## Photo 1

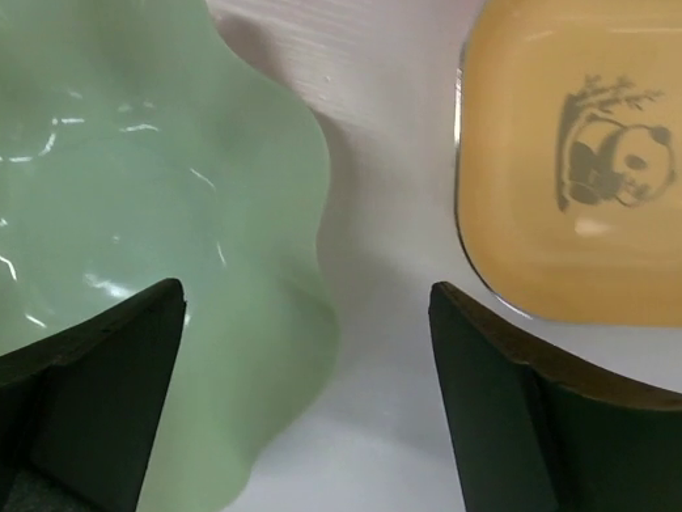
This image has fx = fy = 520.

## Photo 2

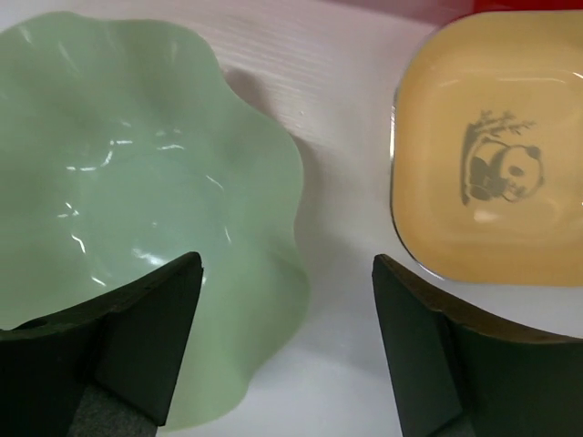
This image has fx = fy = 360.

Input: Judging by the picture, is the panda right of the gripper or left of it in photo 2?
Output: right
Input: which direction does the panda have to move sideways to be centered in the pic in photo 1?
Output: left
